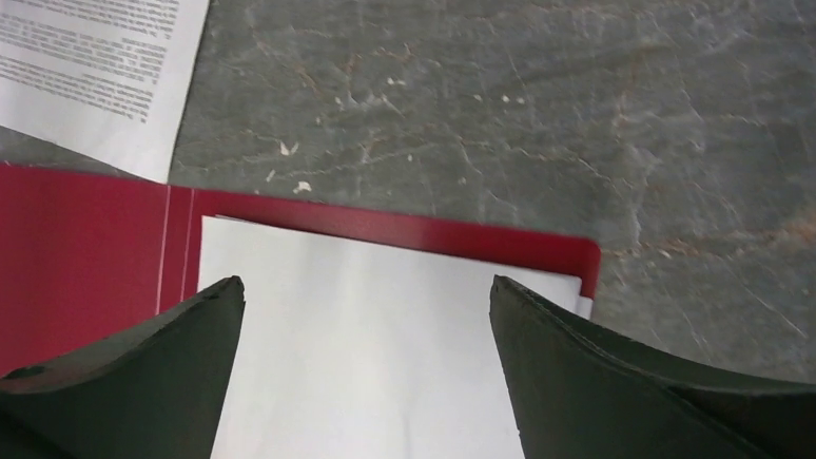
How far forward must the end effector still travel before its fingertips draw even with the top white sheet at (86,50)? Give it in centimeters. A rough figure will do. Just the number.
22

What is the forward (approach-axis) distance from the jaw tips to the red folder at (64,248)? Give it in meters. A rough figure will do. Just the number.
0.11

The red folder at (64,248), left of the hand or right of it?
left

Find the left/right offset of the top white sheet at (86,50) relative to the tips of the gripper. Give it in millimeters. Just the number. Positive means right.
-195

